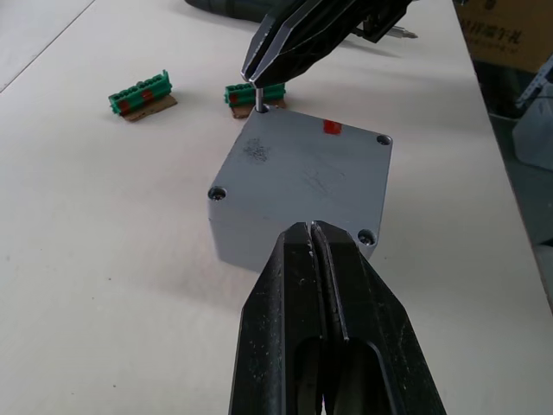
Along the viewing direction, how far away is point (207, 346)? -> 16.5 centimeters
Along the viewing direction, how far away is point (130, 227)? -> 20.0 centimeters
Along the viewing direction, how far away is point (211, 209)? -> 15.4 centimeters
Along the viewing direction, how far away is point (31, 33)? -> 30.9 centimeters
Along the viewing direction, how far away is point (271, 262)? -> 7.7 centimeters
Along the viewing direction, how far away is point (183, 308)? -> 17.6 centimeters
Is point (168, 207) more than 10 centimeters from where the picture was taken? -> yes
